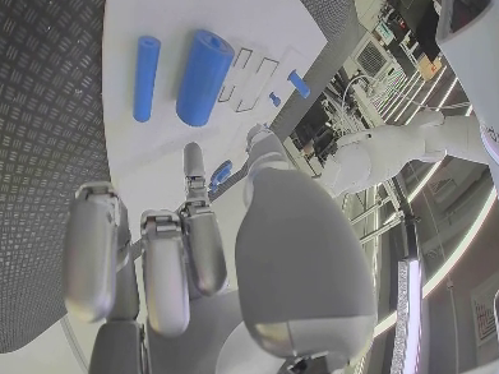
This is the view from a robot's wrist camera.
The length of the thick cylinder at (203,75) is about 0.060 meters.
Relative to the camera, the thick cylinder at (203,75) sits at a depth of 0.110 meters.
